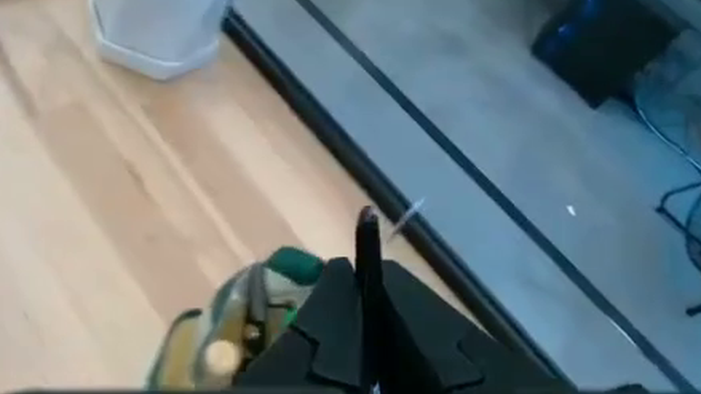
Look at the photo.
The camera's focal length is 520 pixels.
The depth of the point at [574, 334] is 1.74 m.
Measured from the camera, the point at [406, 142] is 1.94 m away.
The vector from the point at [392, 98] to the point at [238, 192] has a length of 1.65 m.
Judging by eye, the point at [647, 337] is 1.87 m from the camera.
The camera sees the point at [689, 157] at a depth of 2.75 m.
